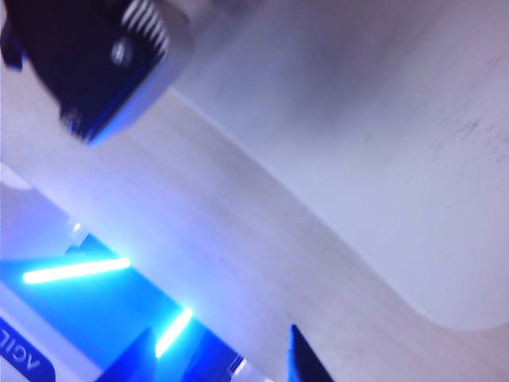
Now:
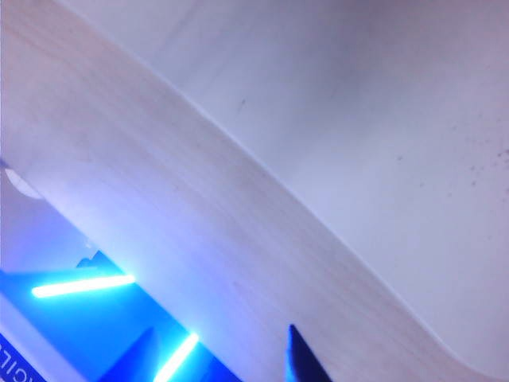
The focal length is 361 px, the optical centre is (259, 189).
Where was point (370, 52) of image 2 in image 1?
[340, 39]
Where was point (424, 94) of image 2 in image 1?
[390, 78]
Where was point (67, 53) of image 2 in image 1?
hidden
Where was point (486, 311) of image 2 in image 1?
[447, 273]
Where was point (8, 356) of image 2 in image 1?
[6, 335]
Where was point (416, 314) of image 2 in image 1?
[385, 279]
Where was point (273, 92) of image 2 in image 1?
[251, 79]
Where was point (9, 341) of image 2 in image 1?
[8, 323]
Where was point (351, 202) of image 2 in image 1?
[325, 180]
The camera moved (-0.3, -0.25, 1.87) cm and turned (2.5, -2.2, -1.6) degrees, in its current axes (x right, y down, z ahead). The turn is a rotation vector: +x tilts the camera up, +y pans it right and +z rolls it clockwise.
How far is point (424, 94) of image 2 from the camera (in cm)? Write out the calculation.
Same point in image 1: (390, 78)
Lens distortion: small
Corrected for the turn = (390, 78) rotated by (-2.5, 2.2, 1.6) degrees = (407, 97)
Parallax in x = 407 − 424 = -17 px
Pixels from centre = 407 − 259 = 148 px
Depth = (focal length × move right − pixels from centre × move ahead) ÷ parallax = (361 × (-0.3) − 148 × 1.87) ÷ (-17) = (-108.3 − 276.76) ÷ (-17) = -385.06 ÷ (-17) = 22.7 cm
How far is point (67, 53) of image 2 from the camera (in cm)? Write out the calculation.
Same point in image 1: hidden, so can't triangulate
Depth by eye ≈ 34.8 cm
